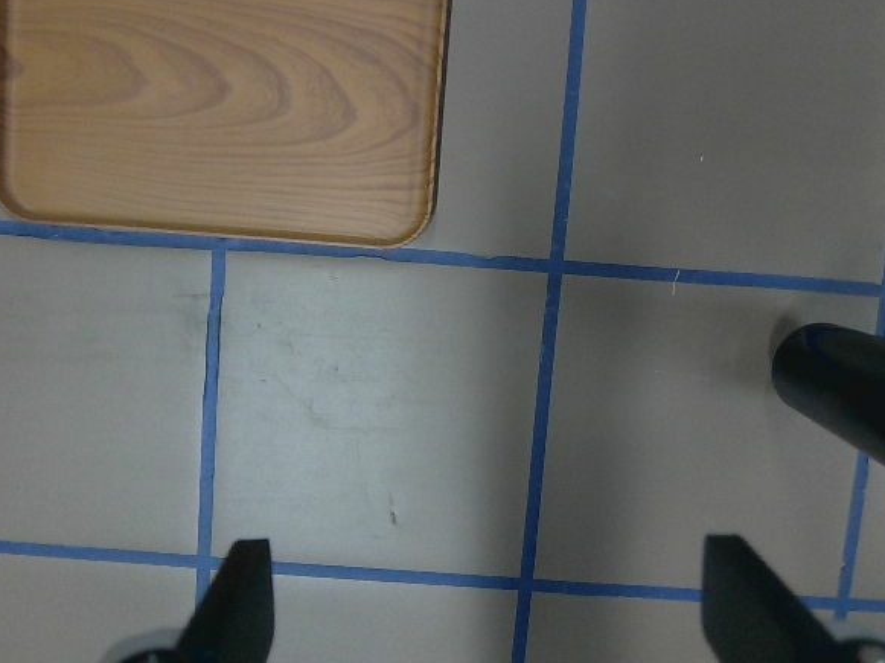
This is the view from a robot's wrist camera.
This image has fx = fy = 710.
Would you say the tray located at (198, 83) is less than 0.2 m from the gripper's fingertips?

no

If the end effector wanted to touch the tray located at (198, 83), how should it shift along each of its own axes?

left by 0.174 m / up by 0.169 m / forward by 0.350 m

